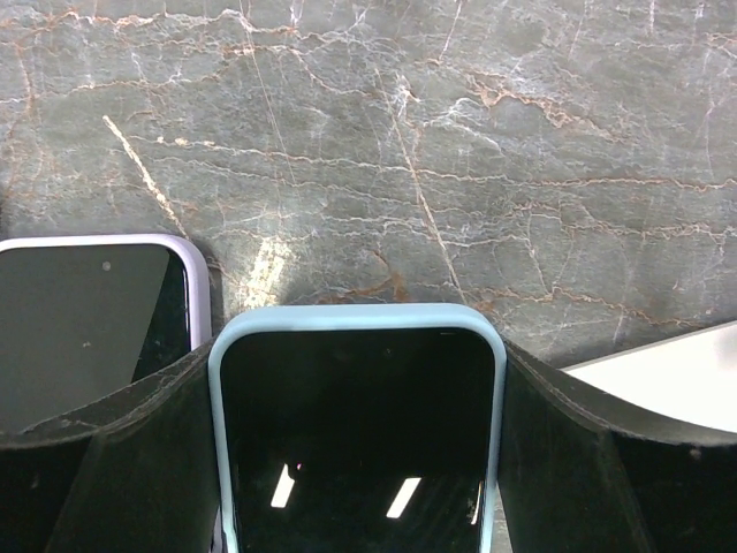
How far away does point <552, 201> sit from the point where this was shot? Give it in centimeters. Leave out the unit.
14.9
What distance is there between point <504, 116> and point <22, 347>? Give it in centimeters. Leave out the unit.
17.5
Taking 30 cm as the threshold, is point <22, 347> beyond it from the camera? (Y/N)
N.
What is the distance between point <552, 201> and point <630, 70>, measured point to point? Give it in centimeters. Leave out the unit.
4.9
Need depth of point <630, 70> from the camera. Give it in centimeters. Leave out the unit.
14.6
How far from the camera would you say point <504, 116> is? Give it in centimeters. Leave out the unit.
14.8
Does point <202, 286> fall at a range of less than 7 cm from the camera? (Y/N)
N.
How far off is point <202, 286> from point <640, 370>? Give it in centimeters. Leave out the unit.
14.5
